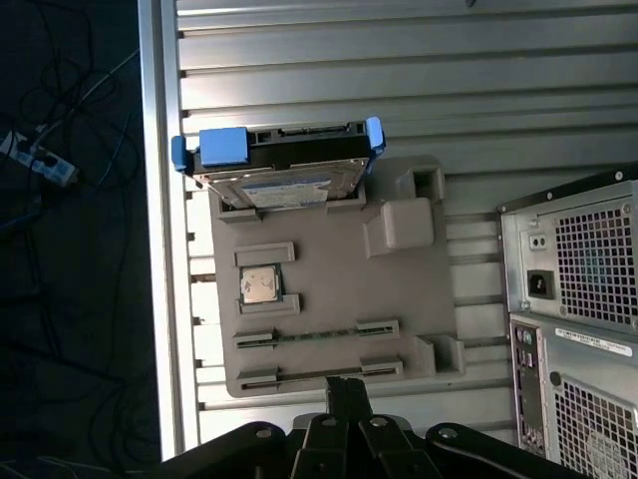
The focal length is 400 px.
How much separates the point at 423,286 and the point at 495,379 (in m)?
0.11

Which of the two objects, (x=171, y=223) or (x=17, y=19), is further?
(x=17, y=19)

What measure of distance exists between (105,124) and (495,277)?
121.4 cm

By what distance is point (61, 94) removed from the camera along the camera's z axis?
3.870 ft

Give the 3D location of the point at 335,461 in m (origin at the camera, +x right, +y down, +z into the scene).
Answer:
(0.004, 0.049, 0.089)

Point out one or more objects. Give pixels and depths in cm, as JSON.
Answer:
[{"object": "grey fixture tray", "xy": [329, 298], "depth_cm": 36.6}, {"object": "small square chip", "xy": [259, 283], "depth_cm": 35.6}, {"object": "computer case", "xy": [574, 298], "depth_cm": 29.3}, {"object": "disk", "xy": [274, 166], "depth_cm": 22.1}]

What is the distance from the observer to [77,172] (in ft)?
3.84

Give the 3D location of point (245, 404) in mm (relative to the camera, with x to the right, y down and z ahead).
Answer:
(-69, 149, 367)

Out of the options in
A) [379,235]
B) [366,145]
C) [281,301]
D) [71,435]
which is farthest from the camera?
[71,435]

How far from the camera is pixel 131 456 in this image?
1.15m

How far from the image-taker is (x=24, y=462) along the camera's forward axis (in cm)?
114.3

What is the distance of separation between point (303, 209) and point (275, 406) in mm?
186

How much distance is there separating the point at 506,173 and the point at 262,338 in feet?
0.92

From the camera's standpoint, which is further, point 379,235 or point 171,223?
point 171,223

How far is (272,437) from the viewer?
103 mm

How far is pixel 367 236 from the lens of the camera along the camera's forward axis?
14.48 inches

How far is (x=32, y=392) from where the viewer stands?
1.14 meters

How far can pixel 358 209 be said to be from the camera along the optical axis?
363 millimetres
